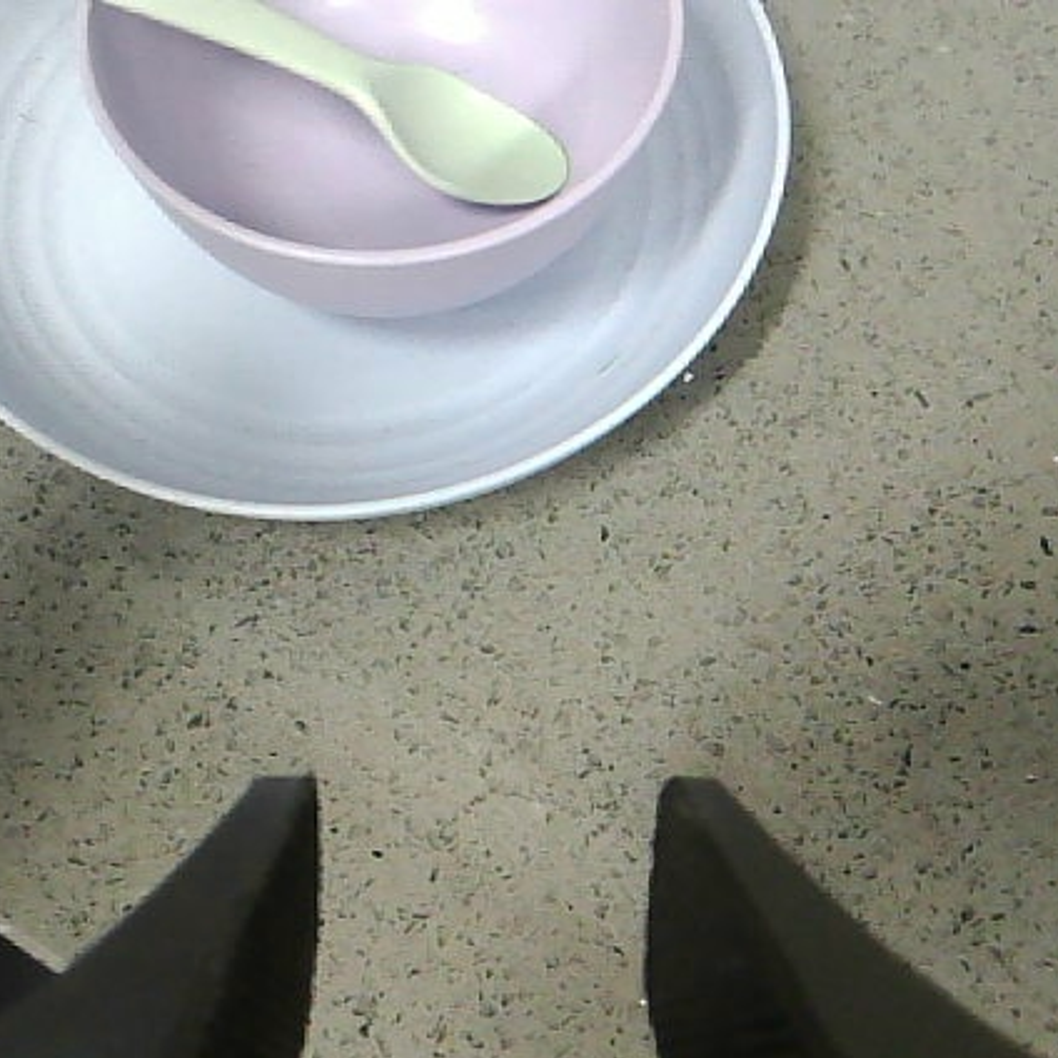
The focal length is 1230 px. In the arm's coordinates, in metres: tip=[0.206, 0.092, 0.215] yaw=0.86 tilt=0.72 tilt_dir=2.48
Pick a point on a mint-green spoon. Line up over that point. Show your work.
Mint-green spoon: at (470, 143)
Spot straight below the gripper: (510, 946)
Error right in the picture: about -0.013 m
Error up in the picture: about 0.200 m
Picture right, in the arm's axes = (cos(yaw), sin(yaw)) = (cos(0.86), sin(0.86)) = (0.652, 0.758)
Picture up, in the arm's axes = (-sin(yaw), cos(yaw)) = (-0.758, 0.652)
Move = error right * picture right + error up * picture up = -0.013 * (0.652, 0.758) + 0.200 * (-0.758, 0.652) = (-0.160, 0.121) m
New position = tip + move = (0.206, 0.092) + (-0.160, 0.121) = (0.046, 0.213) m
Length of the move = sqrt((-0.160)^2 + 0.121^2) = 0.201 m
Lined up before moving (within 0.02 m)? 0.201 >= 0.02, so no
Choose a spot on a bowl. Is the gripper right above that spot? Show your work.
Bowl: at (258, 160)
Spot straight below the gripper: (510, 946)
Error right in the picture: about -0.068 m
Error up in the picture: about 0.195 m
Picture right, in the arm's axes = (cos(yaw), sin(yaw)) = (cos(0.86), sin(0.86)) = (0.652, 0.758)
Picture up, in the arm's axes = (-sin(yaw), cos(yaw)) = (-0.758, 0.652)
Move = error right * picture right + error up * picture up = -0.068 * (0.652, 0.758) + 0.195 * (-0.758, 0.652) = (-0.192, 0.076) m
New position = tip + move = (0.206, 0.092) + (-0.192, 0.076) = (0.014, 0.168) m
Length of the move = sqrt((-0.192)^2 + 0.076^2) = 0.206 m
Lined up (within 0.02 m)? 0.206 >= 0.02, so no
